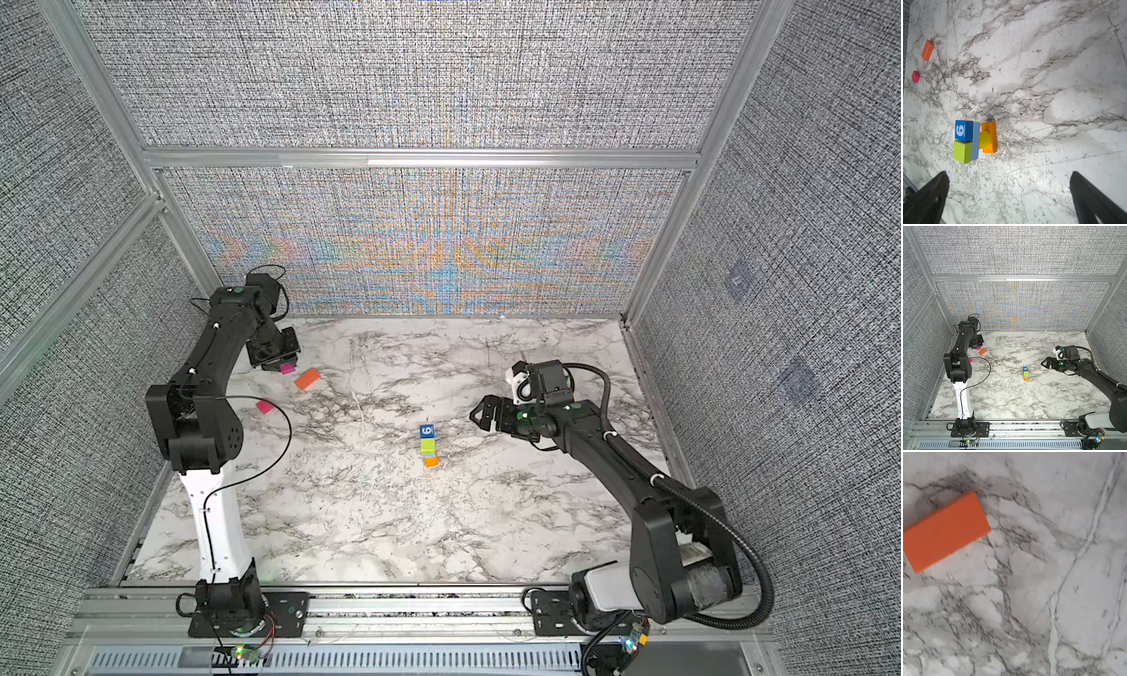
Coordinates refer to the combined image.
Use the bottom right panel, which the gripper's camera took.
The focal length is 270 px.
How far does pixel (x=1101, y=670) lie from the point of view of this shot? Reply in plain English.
The range from the camera to pixel (x=1101, y=670) is 0.282 metres.

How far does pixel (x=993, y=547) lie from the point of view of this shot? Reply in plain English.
The range from the camera to pixel (x=993, y=547) is 0.214 metres.

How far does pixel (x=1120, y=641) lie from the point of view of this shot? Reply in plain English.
The range from the camera to pixel (x=1120, y=641) is 0.280 metres.

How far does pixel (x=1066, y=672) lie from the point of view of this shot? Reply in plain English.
The range from the camera to pixel (x=1066, y=672) is 0.269 metres.

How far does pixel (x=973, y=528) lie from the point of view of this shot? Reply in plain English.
The range from the camera to pixel (x=973, y=528) is 0.190 metres.

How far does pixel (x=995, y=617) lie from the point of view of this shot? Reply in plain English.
The range from the camera to pixel (x=995, y=617) is 0.229 metres.

